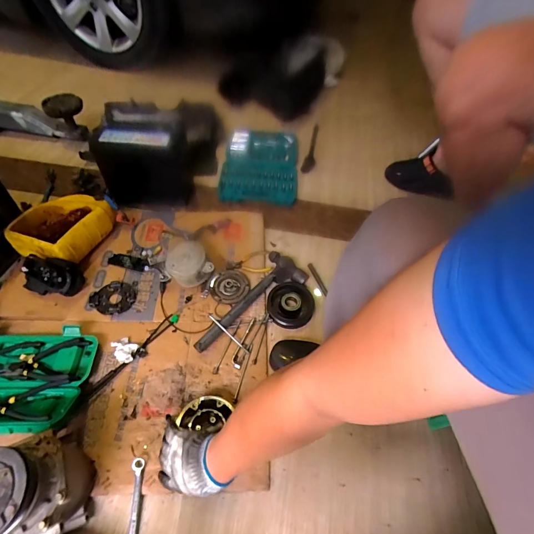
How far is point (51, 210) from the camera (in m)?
0.79
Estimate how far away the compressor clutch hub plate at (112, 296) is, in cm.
76.1
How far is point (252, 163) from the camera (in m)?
1.03
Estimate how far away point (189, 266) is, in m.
0.76
